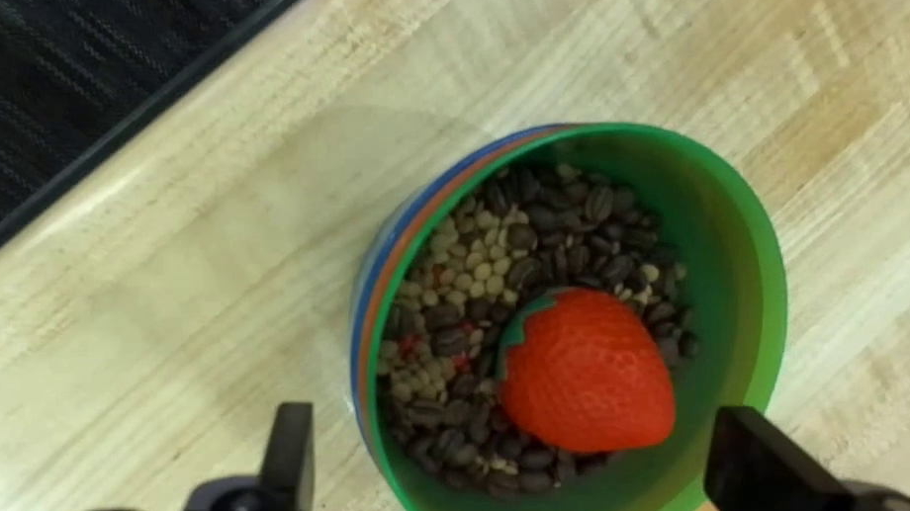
Input: Direction in the image for moving the round green plastic bowl near (721,261) to the red strawberry near (586,376)? Answer up or down.
Output: Down.
Input: Hey, can you tell me if the red strawberry near (586,376) is wider than 2 cm? Reply YES or NO.
Output: YES.
